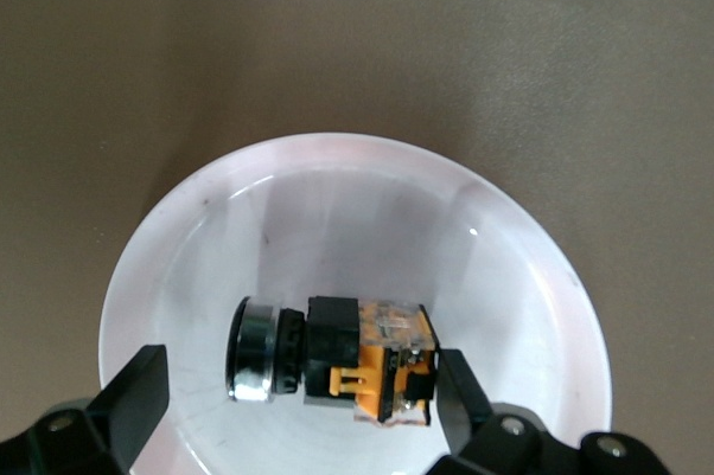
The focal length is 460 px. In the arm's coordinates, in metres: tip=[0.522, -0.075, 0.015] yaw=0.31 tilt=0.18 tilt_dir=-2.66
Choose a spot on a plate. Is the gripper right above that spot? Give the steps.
Plate: pixel (291, 219)
Going straight down, the gripper lands at: (307, 359)
Offset right in the picture ≈ -0.009 m
Offset up in the picture ≈ 0.047 m
Picture right, in the arm's axes = (cos(yaw), sin(yaw)) = (cos(0.31), sin(0.31)) = (0.952, 0.305)
Picture up, in the arm's axes = (-sin(yaw), cos(yaw)) = (-0.305, 0.952)
Move = offset right · picture right + offset up · picture up = -0.009 · (0.952, 0.305) + 0.047 · (-0.305, 0.952) = (-0.023, 0.042) m
Goal = tip + move = (0.522, -0.075) + (-0.023, 0.042) = (0.499, -0.033) m
Distance to move = √((-0.023)² + 0.042²) = 0.048 m
Lined up (within 0.02 m)? 0.048 ≥ 0.02, so no
